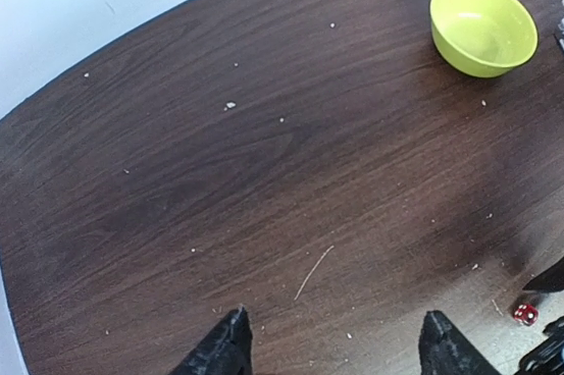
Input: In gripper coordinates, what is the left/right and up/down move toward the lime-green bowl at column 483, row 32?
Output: Go 16.4 centimetres to the right and 6.8 centimetres up.
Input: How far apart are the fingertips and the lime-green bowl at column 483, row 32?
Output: I estimate 34.9 centimetres.
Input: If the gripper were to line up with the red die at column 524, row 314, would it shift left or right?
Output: Right, judging by the image.
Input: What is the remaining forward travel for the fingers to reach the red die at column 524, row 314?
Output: The red die at column 524, row 314 is 10.5 centimetres ahead.
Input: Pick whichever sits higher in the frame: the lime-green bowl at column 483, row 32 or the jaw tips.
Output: In the frame, the lime-green bowl at column 483, row 32 appears higher than the jaw tips.
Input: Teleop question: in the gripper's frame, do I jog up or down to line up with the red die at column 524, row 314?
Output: To aim directly at the red die at column 524, row 314, the end effector must shift, in its own frame, down.
